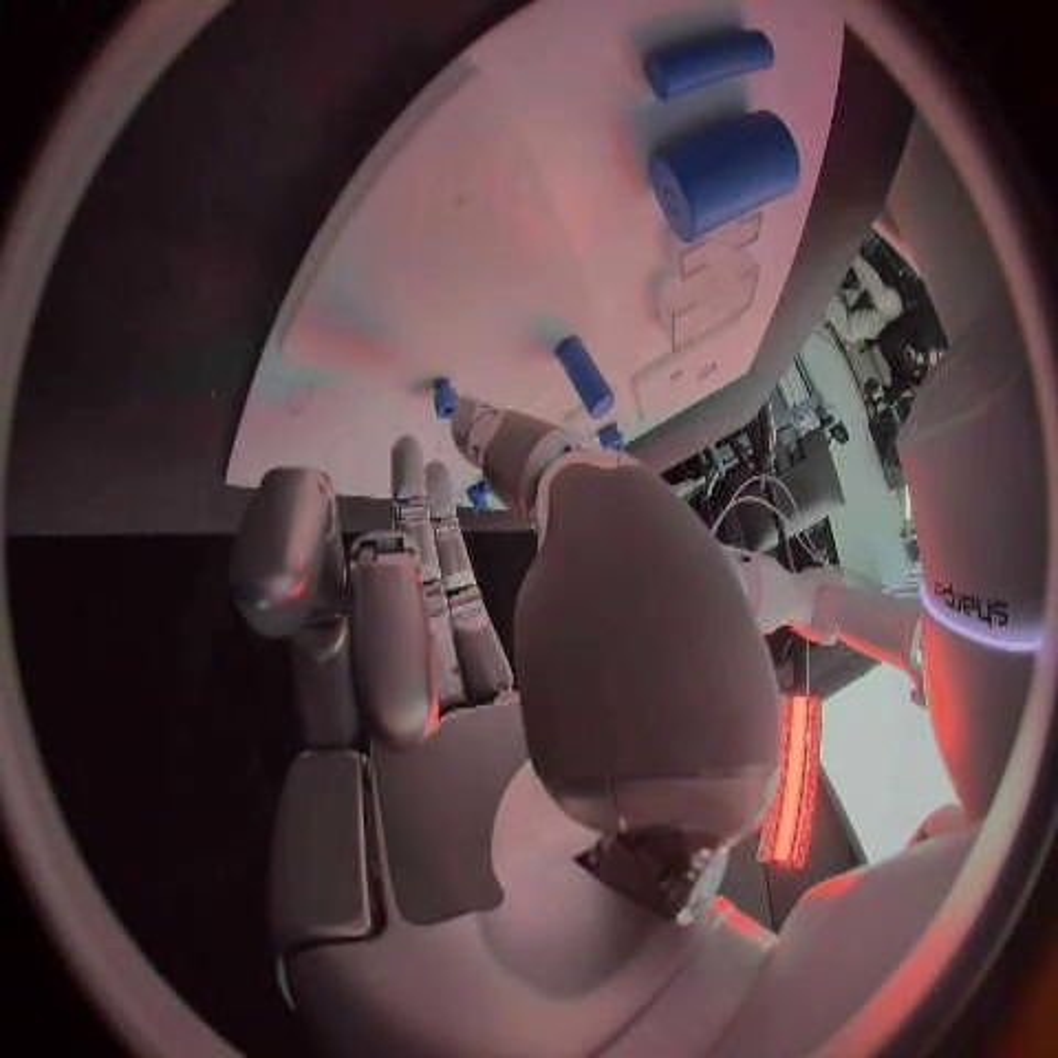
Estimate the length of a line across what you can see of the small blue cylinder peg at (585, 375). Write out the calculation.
Actual size ≈ 4.3 cm
Edges: (565, 338), (606, 413)
Size in the image = √((606 - 565)² + (413 - 338)²) = 85 px
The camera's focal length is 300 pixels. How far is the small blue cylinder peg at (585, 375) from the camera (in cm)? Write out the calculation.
Depth = focal length × actual size / size in the image = 300 × 4.3 / 85 = 15.2 cm
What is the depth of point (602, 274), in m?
0.130
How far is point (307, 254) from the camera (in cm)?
7.2
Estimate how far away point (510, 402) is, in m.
0.207
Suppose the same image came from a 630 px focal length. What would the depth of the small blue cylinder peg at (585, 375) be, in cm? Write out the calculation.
Depth = focal length × actual size / size in the image = 630 × 4.3 / 85 = 31.9 cm
